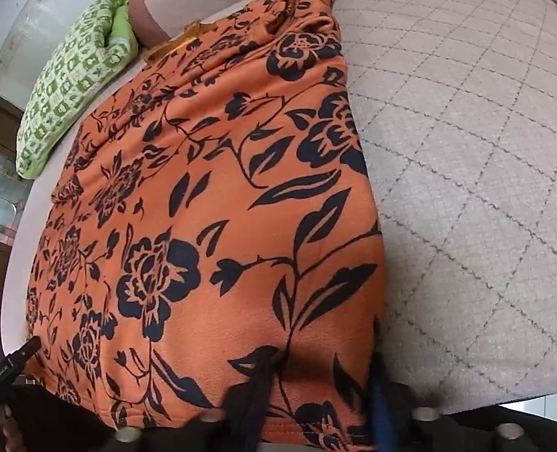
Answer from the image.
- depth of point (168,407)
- 5.4 inches
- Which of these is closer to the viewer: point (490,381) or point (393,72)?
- point (490,381)
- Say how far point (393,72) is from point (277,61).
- 3.2 inches
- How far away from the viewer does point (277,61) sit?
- 7.5 inches
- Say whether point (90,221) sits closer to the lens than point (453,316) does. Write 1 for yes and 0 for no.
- 0
